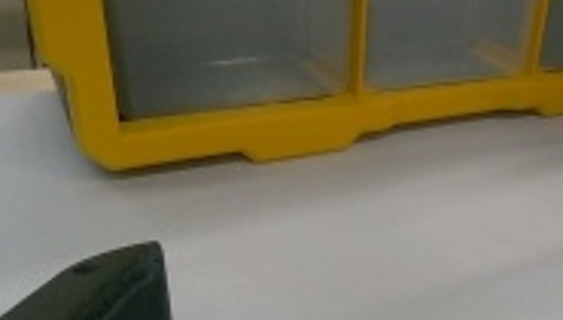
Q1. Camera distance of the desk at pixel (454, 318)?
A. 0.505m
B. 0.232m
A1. B. 0.232m

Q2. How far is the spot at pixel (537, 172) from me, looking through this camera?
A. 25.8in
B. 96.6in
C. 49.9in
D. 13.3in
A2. D. 13.3in

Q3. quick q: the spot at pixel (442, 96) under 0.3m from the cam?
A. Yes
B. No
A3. B. No

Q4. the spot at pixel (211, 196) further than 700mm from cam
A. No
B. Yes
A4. A. No

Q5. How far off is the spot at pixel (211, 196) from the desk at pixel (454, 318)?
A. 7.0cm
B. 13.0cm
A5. B. 13.0cm

